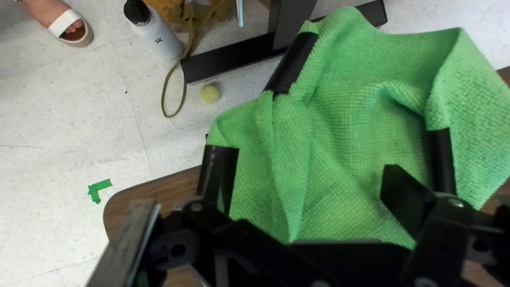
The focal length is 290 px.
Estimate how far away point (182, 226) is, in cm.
11.1
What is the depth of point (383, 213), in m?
0.153
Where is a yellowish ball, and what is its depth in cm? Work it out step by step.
Location: (210, 93)
Opposite edges: (203, 86), (216, 101)
Apparent size = sqrt((216 - 203)**2 + (101 - 86)**2) = 20 px
Real size ~ 5.7 cm
Depth = focal length * real size / apparent size = 290 * 5.7 / 20 = 82.7 cm
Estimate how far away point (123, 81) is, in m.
0.871
